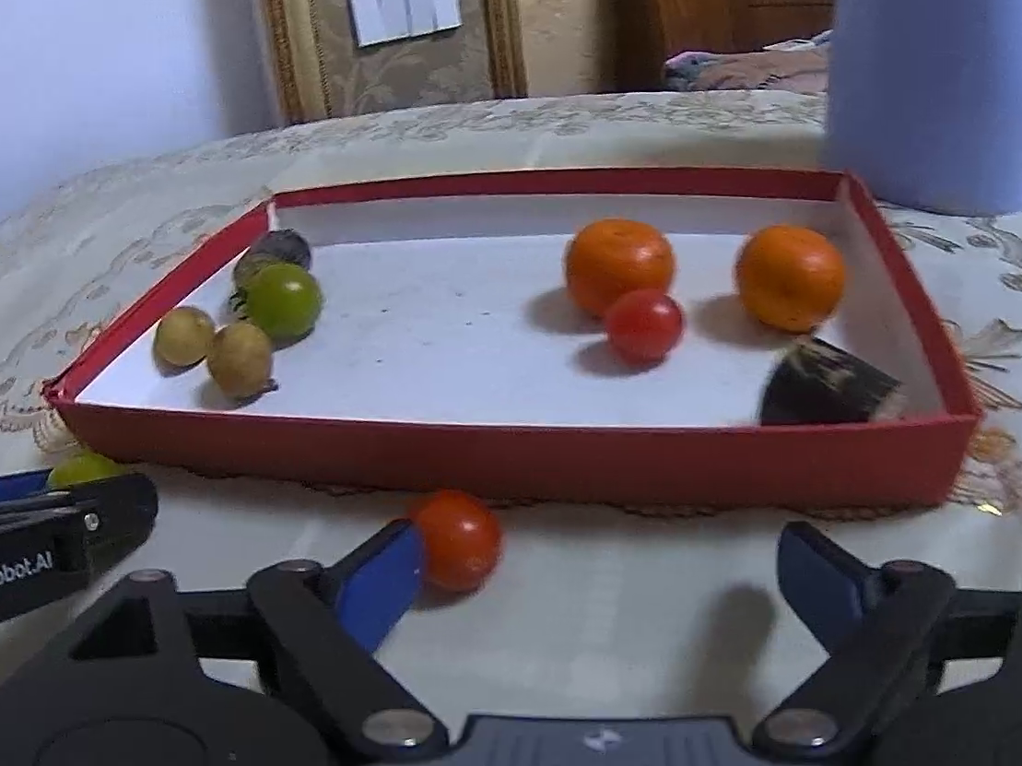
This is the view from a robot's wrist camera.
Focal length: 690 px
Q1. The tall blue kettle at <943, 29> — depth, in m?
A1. The depth is 0.321 m.

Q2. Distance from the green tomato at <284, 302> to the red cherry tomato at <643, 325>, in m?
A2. I'd say 0.154 m.

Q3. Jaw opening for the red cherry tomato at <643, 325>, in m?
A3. 0.029 m or so.

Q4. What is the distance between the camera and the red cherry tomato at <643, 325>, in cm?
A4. Roughly 23.9 cm.

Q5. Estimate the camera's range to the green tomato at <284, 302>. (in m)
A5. Close to 0.271 m.

